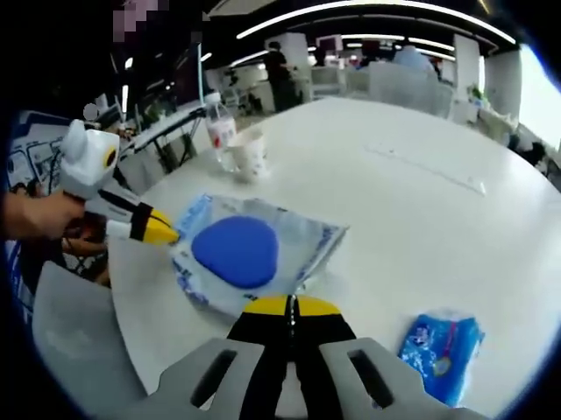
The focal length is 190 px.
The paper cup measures 5.8 cm across.
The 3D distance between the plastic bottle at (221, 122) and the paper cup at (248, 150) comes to 10.2 cm.
